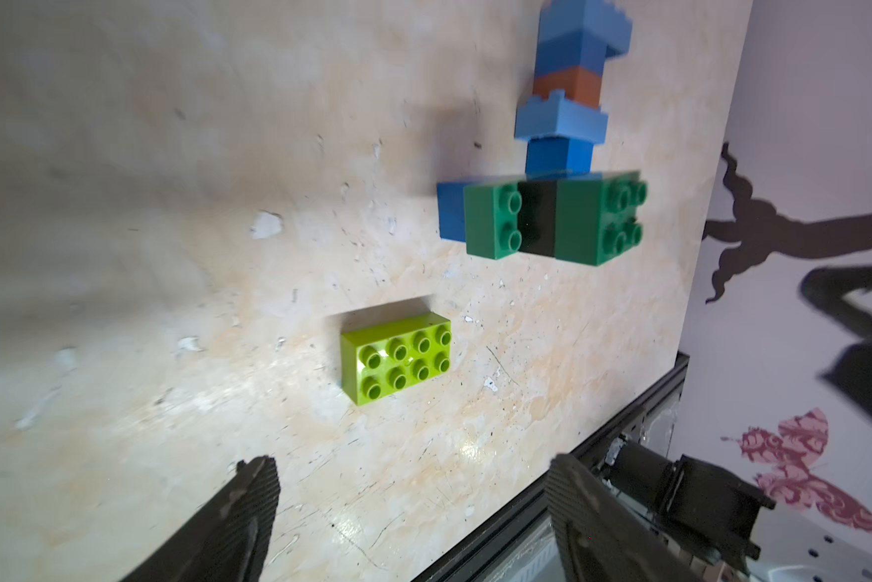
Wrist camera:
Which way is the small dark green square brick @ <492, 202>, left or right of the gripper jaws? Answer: right
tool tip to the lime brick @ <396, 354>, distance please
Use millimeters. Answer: 86 mm
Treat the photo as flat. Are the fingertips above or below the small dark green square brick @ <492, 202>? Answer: below
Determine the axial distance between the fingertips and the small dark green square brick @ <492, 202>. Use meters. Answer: 0.086 m
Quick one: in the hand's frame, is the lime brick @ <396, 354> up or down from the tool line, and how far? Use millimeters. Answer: down: 23 mm
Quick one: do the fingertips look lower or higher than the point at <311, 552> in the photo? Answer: higher
